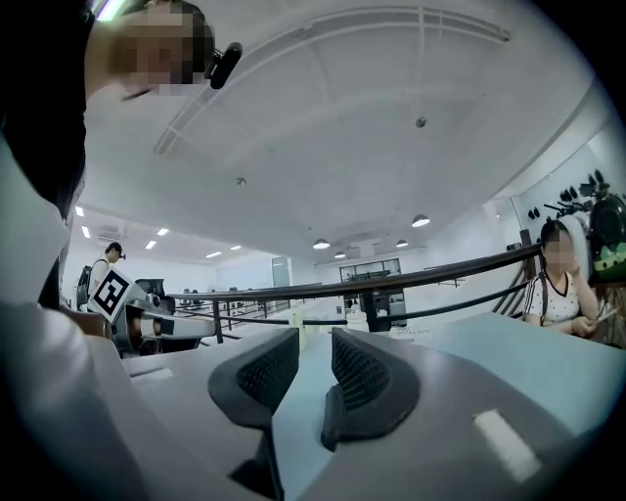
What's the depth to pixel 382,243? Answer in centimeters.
672.0 cm.

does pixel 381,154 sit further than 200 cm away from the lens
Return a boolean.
True

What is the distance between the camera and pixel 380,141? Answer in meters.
2.437 m.

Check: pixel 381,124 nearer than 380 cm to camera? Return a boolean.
True

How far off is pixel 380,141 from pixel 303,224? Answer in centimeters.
366.5 cm.

